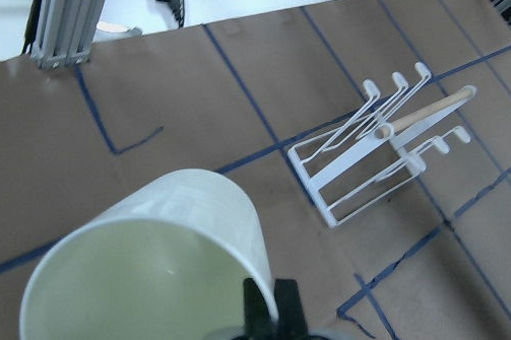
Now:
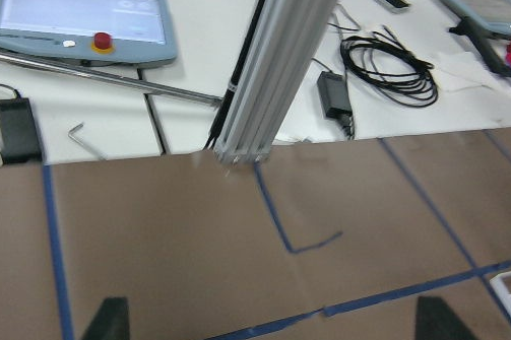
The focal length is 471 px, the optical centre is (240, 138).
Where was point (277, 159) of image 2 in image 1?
[100, 58]
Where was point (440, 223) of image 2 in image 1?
[252, 106]
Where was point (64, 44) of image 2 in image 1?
out of view
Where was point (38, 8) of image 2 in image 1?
out of view
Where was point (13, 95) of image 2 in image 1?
out of view
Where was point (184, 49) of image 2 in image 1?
out of view
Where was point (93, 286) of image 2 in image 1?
out of view
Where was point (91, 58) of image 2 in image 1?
out of view
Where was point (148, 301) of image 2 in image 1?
out of view
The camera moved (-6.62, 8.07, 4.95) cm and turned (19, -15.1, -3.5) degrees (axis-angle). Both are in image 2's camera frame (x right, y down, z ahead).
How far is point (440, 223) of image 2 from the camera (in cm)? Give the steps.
Same point in image 1: (252, 106)
Lens distortion: small
Corrected for the turn = (252, 106) rotated by (-19, 15.1, 3.5) degrees = (381, 273)
Shift in x = 381 - 440 = -59 px
Pixels from centre = 381 - 240 = 141 px
Depth = (focal length * move right - pixels from centre * move ahead) / shift = (471 * (-6.62) - 141 * 4.95) / (-59) = (-3118.02 - 697.95) / (-59) = -3815.97 / (-59) = 64.7 cm
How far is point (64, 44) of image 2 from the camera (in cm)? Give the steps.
Same point in image 1: out of view, so can't triangulate
Depth: about 73.5 cm
